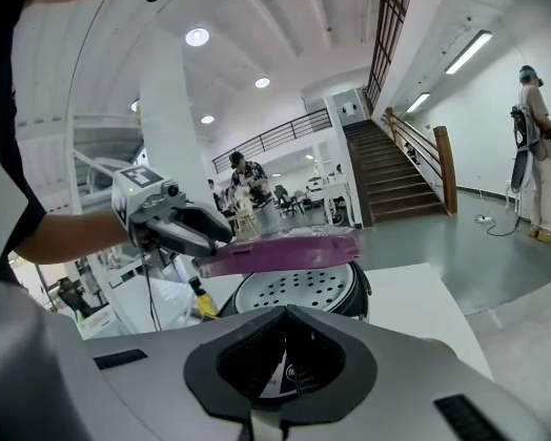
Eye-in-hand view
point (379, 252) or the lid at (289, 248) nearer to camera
The lid at (289, 248).
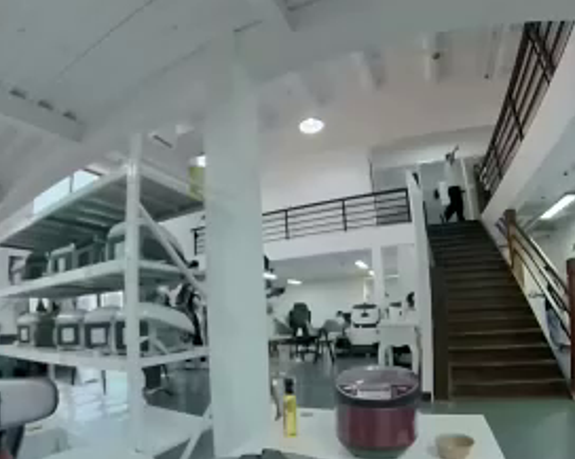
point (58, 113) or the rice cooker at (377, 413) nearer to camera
The rice cooker at (377, 413).
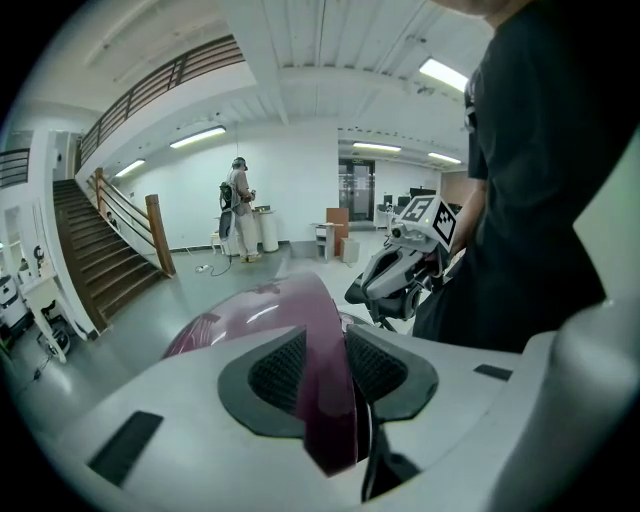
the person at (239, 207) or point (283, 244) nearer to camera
The person at (239, 207).
